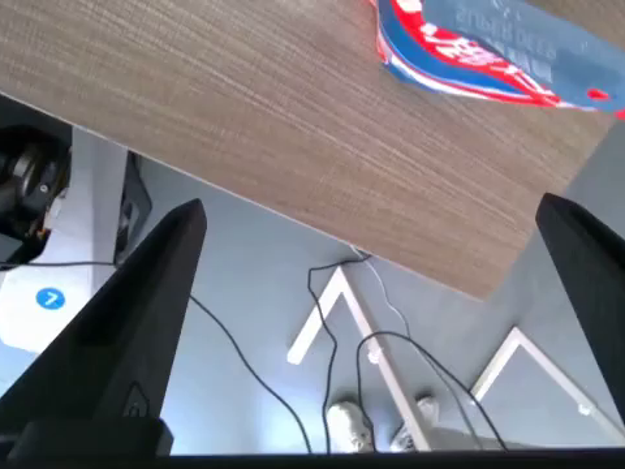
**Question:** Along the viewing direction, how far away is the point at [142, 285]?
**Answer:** From where the picture was taken, the point at [142, 285] is about 9.5 cm away.

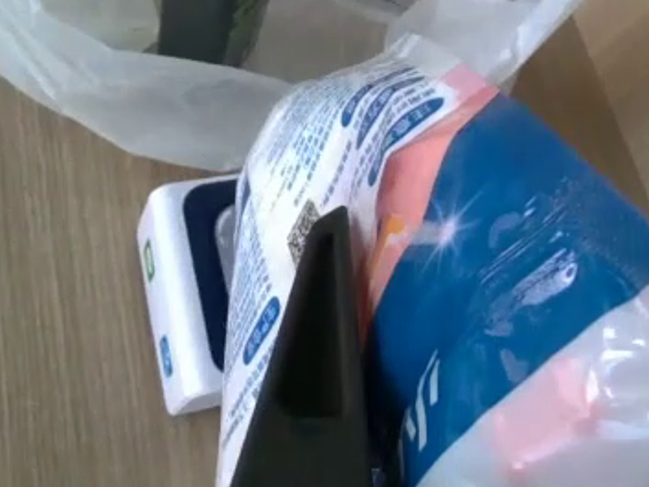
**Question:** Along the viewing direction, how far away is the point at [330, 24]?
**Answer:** From where the picture was taken, the point at [330, 24] is about 36.4 cm away.

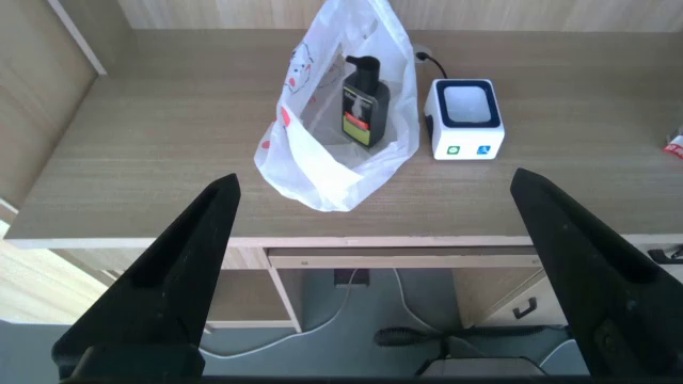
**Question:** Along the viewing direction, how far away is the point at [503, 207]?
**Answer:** From where the picture was taken, the point at [503, 207] is about 46.4 cm away.

